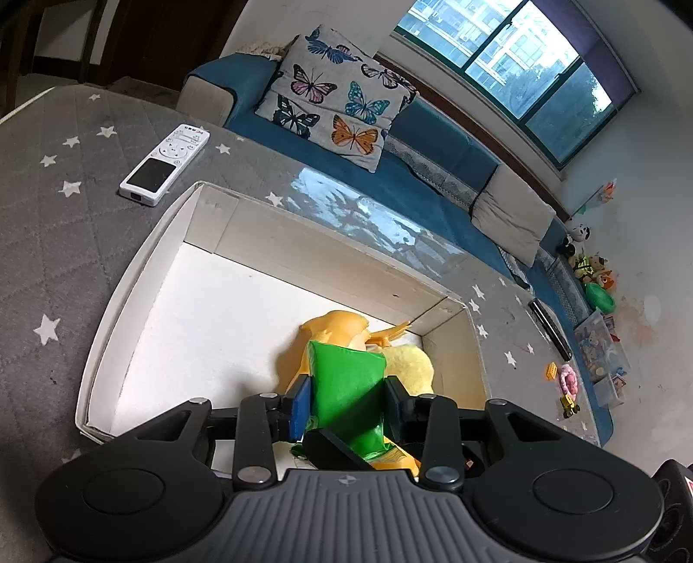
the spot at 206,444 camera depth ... 7.7 cm
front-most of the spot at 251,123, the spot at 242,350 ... the spot at 242,350
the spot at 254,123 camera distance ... 108.0 cm
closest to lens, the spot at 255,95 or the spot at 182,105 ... the spot at 182,105
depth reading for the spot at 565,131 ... 212.0 cm
